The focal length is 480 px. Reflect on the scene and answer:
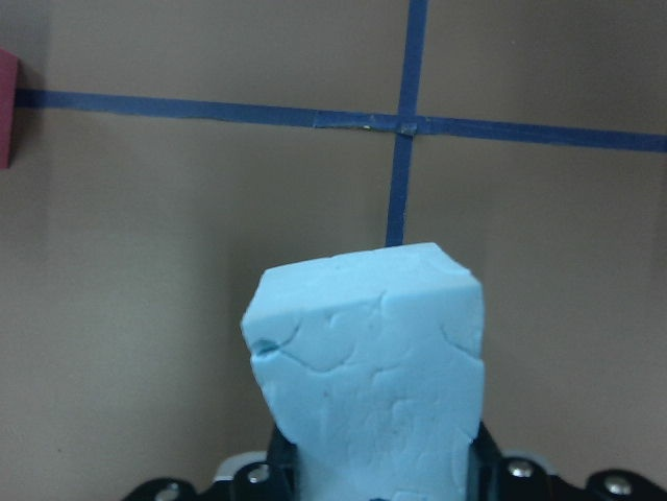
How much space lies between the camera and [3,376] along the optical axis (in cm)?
26.8

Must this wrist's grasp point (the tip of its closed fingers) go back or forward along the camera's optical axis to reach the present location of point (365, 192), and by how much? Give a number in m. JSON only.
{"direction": "forward", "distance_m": 0.107}

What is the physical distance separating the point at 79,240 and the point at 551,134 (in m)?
0.267

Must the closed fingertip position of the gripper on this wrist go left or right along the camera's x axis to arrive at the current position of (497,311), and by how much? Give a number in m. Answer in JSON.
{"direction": "right", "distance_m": 0.081}

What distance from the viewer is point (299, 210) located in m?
0.267

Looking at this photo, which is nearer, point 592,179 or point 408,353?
point 408,353

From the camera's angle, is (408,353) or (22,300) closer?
(408,353)

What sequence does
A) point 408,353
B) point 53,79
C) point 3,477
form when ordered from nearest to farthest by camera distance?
point 408,353 → point 53,79 → point 3,477

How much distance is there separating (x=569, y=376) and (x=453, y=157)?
0.479ft

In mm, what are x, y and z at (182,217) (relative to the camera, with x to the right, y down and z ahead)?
(-84, -19, 264)

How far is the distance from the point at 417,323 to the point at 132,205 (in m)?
0.198

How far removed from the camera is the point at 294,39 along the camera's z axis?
0.846 feet

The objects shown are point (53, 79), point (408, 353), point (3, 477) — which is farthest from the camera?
point (3, 477)

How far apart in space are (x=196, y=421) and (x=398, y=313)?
20.1 centimetres

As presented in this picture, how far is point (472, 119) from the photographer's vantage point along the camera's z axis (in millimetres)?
267

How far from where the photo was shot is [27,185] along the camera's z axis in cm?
25.9

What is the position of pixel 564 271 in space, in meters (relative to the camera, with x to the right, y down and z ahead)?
(0.131, 0.011, 0.278)

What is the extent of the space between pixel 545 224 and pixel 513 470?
19.3 centimetres

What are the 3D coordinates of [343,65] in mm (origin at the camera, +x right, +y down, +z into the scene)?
(4, -101, 260)

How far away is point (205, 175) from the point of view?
263 mm

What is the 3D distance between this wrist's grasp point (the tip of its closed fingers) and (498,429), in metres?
0.158

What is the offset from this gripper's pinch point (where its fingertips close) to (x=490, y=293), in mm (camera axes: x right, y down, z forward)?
(76, -34, 117)

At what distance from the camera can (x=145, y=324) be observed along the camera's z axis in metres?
0.269

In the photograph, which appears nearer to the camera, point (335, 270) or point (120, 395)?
point (335, 270)

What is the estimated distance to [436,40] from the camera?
261 millimetres

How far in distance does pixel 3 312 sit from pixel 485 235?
0.271 m

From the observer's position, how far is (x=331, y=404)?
12.5 centimetres
